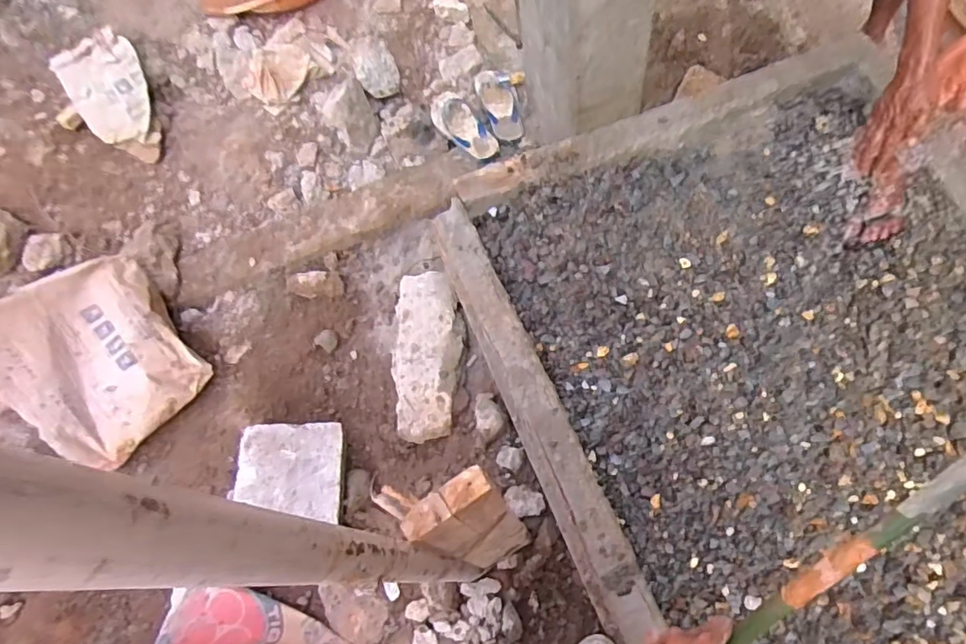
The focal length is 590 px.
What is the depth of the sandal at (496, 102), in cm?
160.0
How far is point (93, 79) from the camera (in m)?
1.282
